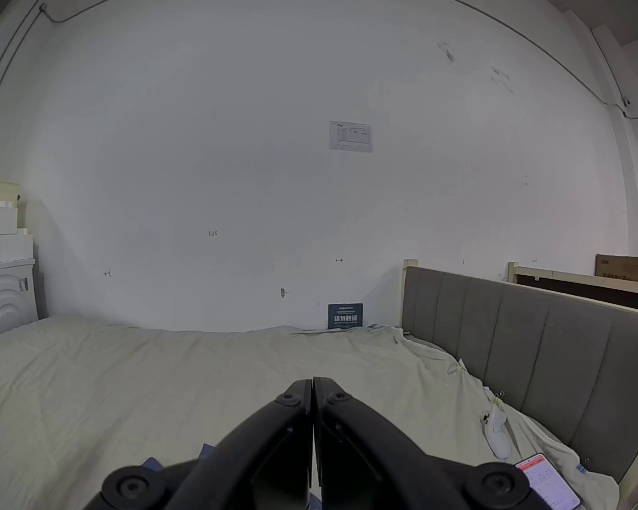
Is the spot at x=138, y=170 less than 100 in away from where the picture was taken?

yes

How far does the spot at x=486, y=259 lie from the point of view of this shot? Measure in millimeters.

1359 mm

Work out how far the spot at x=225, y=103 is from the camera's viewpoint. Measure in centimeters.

113.3 cm

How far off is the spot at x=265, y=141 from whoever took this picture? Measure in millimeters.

1173 mm

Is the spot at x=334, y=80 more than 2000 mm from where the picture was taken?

no

